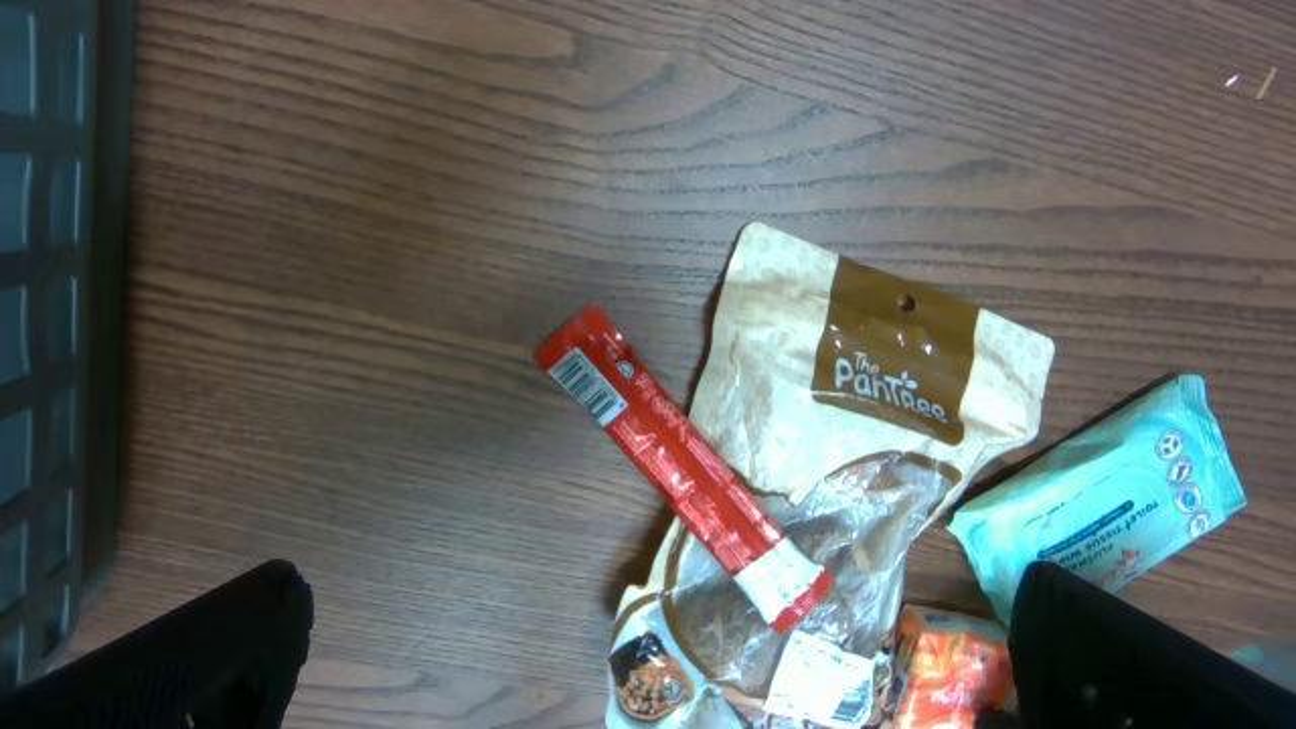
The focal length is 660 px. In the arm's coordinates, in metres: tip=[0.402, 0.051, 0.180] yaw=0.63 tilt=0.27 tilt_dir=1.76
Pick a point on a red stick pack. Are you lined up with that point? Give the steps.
Red stick pack: at (588, 357)
Where the gripper would land: (599, 359)
Gap right in the image ≈ -0.004 m
Gap up in the image ≈ 0.001 m
Image right, in the arm's axes = (cos(yaw), sin(yaw)) = (cos(0.63), sin(0.63)) = (0.808, 0.589)
Image up, in the arm's axes = (-sin(yaw), cos(yaw)) = (-0.589, 0.808)
Move = gap right * image right + gap up * image up = -0.004 * (0.808, 0.589) + 0.001 * (-0.589, 0.808) = (-0.004, -0.002) m
New position = tip + move = (0.402, 0.051) + (-0.004, -0.002) = (0.398, 0.049) m
Distance to move = sqrt((-0.004)^2 + (-0.002)^2) = 0.004 m
Lined up (within 0.02 m)? 0.004 < 0.02, so yes
